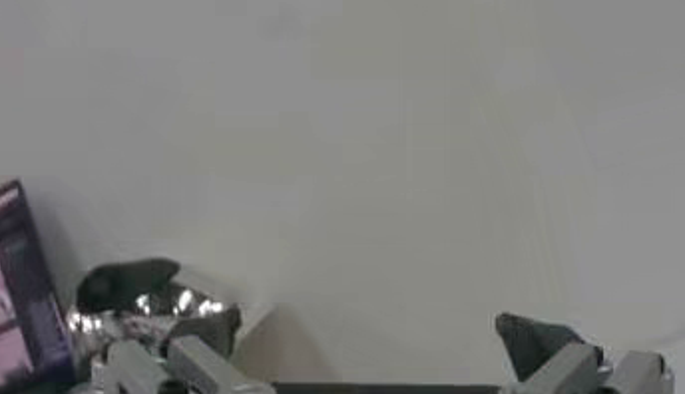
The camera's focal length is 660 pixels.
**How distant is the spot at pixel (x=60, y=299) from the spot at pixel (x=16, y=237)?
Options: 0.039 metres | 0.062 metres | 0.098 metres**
0.098 metres

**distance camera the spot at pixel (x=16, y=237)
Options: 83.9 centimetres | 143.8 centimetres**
83.9 centimetres

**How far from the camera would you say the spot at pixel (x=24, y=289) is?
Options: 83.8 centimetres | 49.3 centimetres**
83.8 centimetres

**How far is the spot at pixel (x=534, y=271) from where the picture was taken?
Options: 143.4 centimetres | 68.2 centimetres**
68.2 centimetres

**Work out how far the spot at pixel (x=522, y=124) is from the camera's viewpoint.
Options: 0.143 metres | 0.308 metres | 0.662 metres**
0.662 metres

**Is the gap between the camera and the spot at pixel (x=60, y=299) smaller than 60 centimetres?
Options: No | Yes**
No

